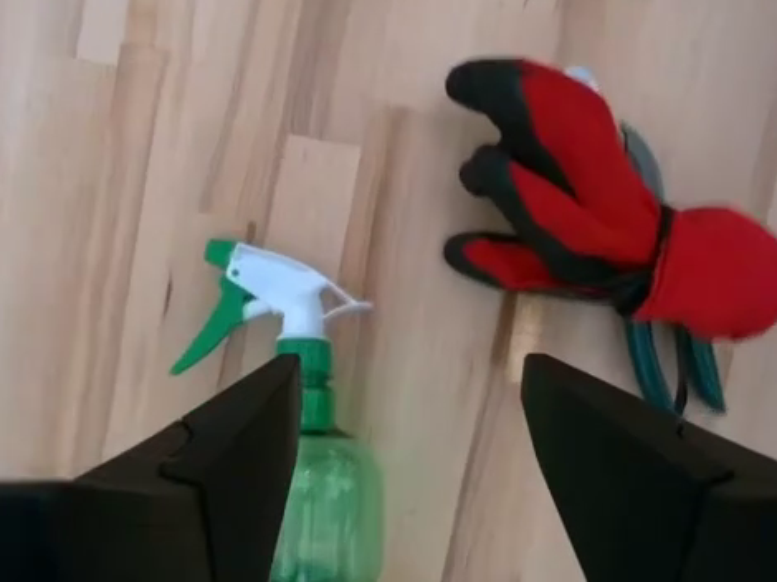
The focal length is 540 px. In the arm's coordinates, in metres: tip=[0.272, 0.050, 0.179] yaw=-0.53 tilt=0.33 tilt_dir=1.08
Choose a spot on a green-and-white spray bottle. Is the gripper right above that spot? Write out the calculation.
Green-and-white spray bottle: pixel (328, 551)
Where the gripper would land: (391, 317)
Gap right in the image ≈ -0.031 m
Gap up in the image ≈ -0.100 m
Image right, in the arm's axes = (cos(yaw), sin(yaw)) = (cos(-0.53), sin(-0.53)) = (0.863, -0.506)
Image up, in the arm's axes = (-sin(yaw), cos(yaw)) = (0.506, 0.863)
Move = gap right × image right + gap up × image up = -0.031 × (0.863, -0.506) + (-0.100) × (0.506, 0.863) = (-0.077, -0.071) m
Target = tip + move = (0.272, 0.050) + (-0.077, -0.071) = (0.195, -0.021) m
Distance to move = √((-0.077)² + (-0.071)²) = 0.105 m
Lined up (within 0.02 m)? 0.105 ≥ 0.02, so no
